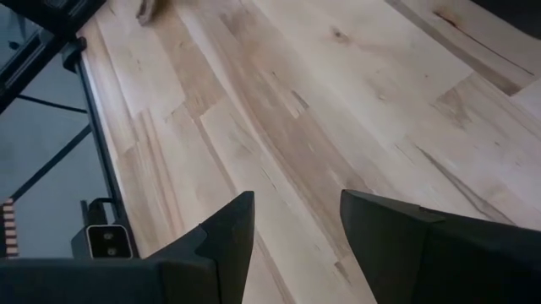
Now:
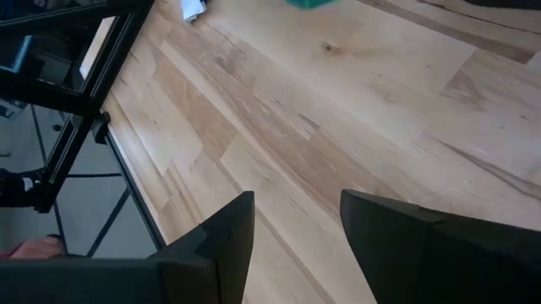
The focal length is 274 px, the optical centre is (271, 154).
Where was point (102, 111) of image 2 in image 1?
[79, 35]
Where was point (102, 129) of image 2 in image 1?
[74, 55]
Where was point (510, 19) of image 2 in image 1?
[508, 53]
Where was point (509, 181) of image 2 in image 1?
[468, 196]
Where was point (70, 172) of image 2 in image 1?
[23, 93]
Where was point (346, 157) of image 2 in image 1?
[327, 142]
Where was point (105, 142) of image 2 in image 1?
[74, 69]
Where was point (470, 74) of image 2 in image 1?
[461, 93]
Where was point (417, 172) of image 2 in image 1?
[390, 171]
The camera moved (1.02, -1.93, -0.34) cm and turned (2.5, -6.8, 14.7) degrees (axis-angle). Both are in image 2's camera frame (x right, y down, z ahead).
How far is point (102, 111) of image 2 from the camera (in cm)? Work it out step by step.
Match in image 1: (79, 35)
Lens distortion: small
Corrected for the turn = (79, 35) rotated by (-2.5, 6.8, -14.7) degrees = (106, 101)
Shift in y = 101 − 111 = -10 px
Pixels from centre = 101 − 154 = -53 px
Depth = (focal length × move down − pixels from centre × move ahead) ÷ shift = (274 × (-1.93) − (-53) × (-0.34)) ÷ (-10) = (-528.82 − 18.02) ÷ (-10) = -546.84 ÷ (-10) = 54.7 cm
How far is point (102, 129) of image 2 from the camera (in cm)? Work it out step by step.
Match in image 1: (74, 55)
Lens distortion: small
Corrected for the turn = (74, 55) rotated by (-2.5, 6.8, -14.7) degrees = (106, 120)
Shift in y = 120 − 129 = -9 px, too small to triangulate
Estimated depth ≈ 52.1 cm
